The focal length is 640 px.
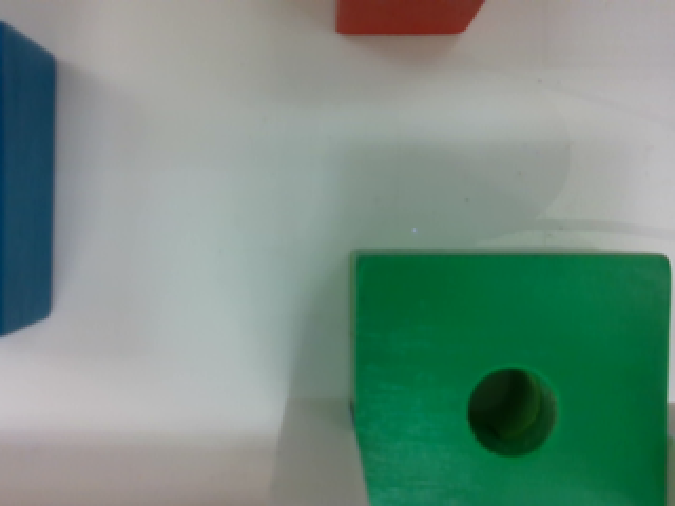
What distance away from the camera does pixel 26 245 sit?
0.425 ft

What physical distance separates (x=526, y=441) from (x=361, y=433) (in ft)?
0.103

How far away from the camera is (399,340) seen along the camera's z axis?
0.119m

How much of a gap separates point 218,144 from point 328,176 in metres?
0.026

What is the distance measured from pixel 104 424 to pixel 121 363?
0.014 m

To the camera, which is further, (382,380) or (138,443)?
(138,443)

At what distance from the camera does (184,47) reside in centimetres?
14.4

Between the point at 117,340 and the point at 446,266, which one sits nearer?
the point at 446,266

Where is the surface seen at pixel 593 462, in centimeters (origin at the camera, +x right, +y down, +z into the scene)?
(4.6, 3.9, 11.9)

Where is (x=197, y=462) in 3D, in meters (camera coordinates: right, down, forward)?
(-0.032, 0.048, 0.149)

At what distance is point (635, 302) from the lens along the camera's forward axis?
0.384 ft

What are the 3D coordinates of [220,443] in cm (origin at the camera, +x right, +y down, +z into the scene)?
(-2.7, 4.4, 14.9)

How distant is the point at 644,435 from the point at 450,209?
0.060 meters

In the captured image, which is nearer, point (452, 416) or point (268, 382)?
point (452, 416)

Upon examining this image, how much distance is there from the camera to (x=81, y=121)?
14.5cm

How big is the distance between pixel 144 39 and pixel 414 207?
0.232ft

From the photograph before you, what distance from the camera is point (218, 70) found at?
0.475 ft

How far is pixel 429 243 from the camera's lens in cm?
14.8

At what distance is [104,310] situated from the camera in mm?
147

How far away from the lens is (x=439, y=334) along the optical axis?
118 millimetres
